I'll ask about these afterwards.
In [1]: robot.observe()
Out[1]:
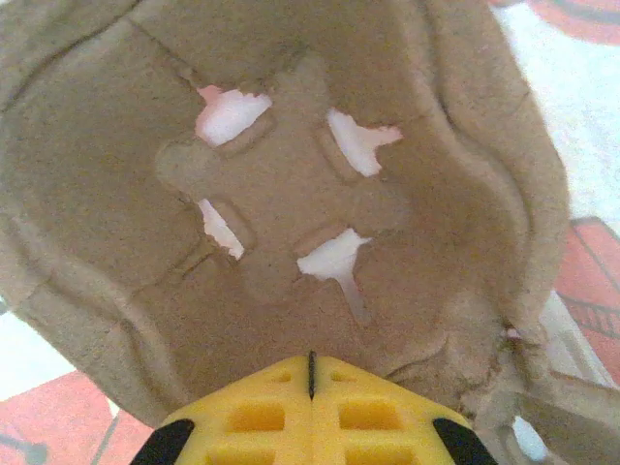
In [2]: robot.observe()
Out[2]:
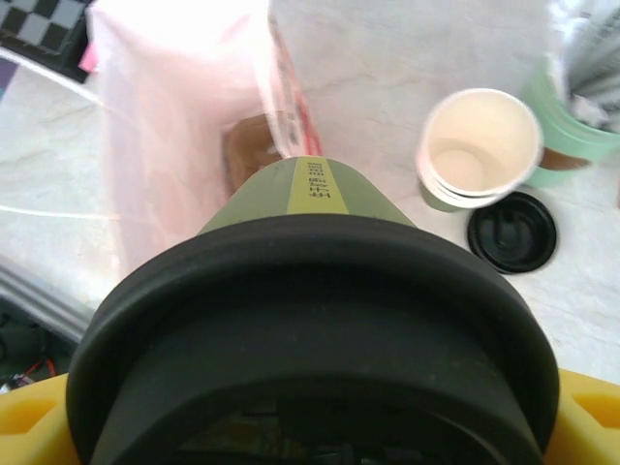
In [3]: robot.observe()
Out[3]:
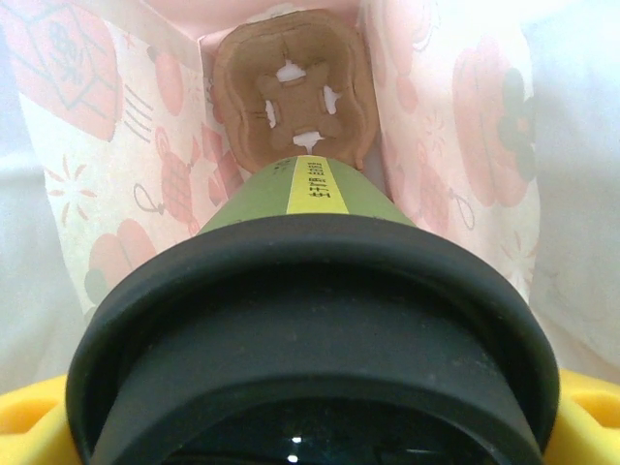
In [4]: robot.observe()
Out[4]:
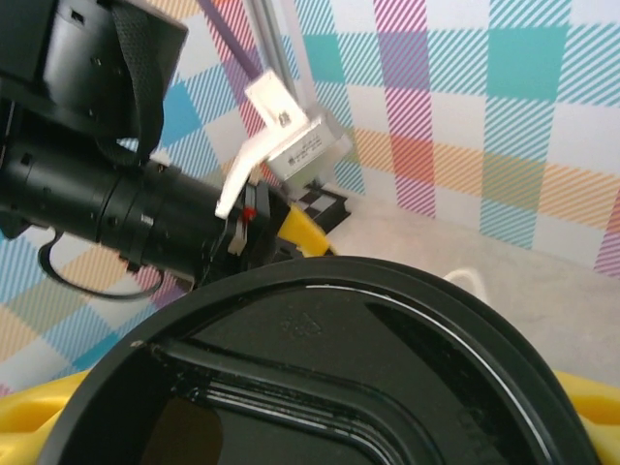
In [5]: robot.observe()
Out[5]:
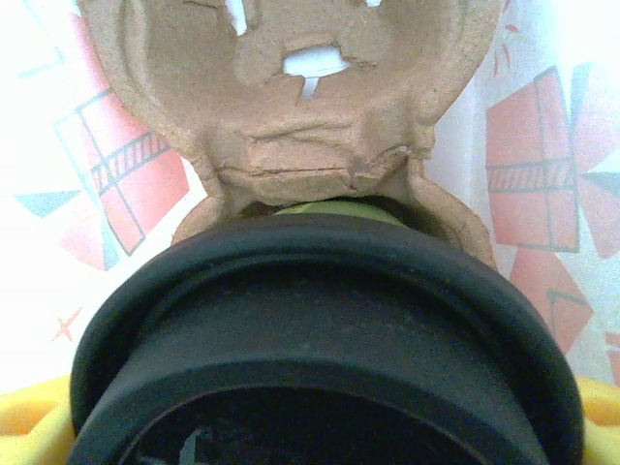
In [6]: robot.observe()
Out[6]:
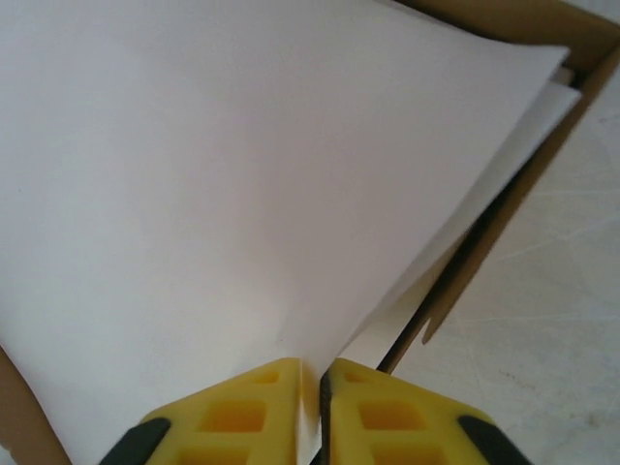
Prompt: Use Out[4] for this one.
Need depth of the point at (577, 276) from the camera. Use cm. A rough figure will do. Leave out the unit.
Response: 56

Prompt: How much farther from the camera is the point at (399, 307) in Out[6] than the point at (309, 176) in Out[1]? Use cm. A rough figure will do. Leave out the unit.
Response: 2

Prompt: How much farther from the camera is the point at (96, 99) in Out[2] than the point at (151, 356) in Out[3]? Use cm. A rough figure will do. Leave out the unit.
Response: 50

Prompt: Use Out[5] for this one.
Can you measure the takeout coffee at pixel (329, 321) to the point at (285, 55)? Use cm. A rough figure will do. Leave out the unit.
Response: 12

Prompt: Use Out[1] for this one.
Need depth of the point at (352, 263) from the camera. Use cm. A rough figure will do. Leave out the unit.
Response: 12

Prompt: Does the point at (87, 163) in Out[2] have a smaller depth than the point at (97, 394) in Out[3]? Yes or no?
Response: No.

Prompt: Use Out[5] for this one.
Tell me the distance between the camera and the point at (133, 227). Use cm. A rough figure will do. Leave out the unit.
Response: 17

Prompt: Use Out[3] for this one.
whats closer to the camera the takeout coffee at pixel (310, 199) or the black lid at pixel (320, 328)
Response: black lid

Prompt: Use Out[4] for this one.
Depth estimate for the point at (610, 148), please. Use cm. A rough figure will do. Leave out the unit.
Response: 46

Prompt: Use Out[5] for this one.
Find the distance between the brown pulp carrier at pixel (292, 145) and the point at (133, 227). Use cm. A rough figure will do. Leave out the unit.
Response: 9

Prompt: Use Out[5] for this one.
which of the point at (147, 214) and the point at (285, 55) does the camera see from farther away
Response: point at (147, 214)

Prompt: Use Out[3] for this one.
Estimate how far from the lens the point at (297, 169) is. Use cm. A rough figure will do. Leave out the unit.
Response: 12

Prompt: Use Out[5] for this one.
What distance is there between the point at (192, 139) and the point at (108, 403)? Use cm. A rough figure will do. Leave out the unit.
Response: 8

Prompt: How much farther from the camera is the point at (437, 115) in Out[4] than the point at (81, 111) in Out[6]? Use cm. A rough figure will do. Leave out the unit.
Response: 46

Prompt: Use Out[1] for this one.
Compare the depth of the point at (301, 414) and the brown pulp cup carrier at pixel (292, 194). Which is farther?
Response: brown pulp cup carrier at pixel (292, 194)

